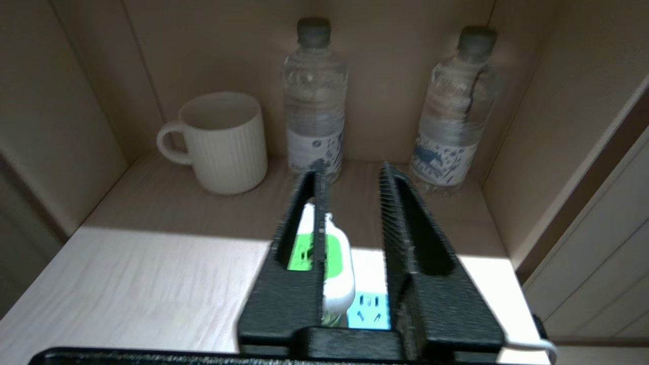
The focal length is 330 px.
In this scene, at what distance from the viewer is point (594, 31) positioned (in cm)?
25.3

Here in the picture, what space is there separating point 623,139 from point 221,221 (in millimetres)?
371

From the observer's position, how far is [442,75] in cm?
34.0

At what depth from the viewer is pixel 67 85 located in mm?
341

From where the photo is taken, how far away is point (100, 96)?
1.275 ft

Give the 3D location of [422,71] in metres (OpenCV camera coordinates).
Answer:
(0.115, -0.129, 0.382)

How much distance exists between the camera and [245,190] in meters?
0.414

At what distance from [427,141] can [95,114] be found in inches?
15.28

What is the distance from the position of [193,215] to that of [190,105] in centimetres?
13.1

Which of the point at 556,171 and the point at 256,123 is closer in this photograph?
the point at 556,171

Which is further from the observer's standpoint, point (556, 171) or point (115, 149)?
point (115, 149)

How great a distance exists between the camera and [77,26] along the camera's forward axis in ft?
1.161

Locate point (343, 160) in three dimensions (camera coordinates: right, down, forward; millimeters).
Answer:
(27, -32, 473)

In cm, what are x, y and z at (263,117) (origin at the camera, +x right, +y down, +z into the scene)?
(-8.2, -8.7, 43.9)

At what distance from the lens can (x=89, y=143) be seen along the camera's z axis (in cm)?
37.5

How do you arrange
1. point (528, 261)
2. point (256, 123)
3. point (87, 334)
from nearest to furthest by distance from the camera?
point (87, 334) → point (528, 261) → point (256, 123)

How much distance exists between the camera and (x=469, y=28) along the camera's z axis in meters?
0.315

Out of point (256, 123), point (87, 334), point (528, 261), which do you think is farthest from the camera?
point (256, 123)

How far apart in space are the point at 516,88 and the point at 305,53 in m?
0.230

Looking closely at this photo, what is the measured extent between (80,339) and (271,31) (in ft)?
1.142

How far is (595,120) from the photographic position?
9.47 inches

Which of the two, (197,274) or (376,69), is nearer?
(197,274)

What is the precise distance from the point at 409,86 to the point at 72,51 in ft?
1.228
